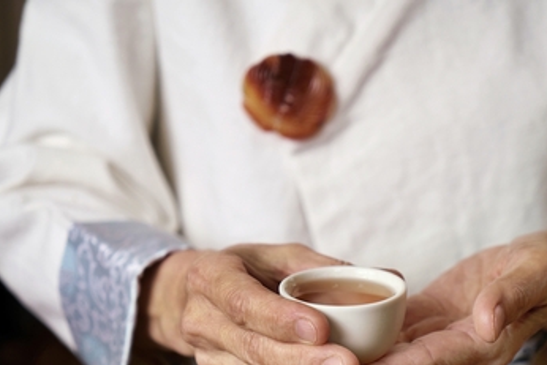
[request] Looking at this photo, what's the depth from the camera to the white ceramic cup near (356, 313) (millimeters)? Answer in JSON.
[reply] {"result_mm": 604}
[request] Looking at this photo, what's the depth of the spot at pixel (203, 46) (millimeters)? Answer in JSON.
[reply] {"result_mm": 767}
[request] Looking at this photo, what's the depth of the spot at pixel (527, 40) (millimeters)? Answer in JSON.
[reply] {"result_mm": 777}
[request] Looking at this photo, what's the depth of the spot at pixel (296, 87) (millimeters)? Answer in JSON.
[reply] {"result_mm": 740}
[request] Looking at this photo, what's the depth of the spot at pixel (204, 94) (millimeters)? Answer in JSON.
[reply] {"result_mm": 781}
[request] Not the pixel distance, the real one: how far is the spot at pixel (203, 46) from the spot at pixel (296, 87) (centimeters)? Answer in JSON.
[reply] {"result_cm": 7.7}
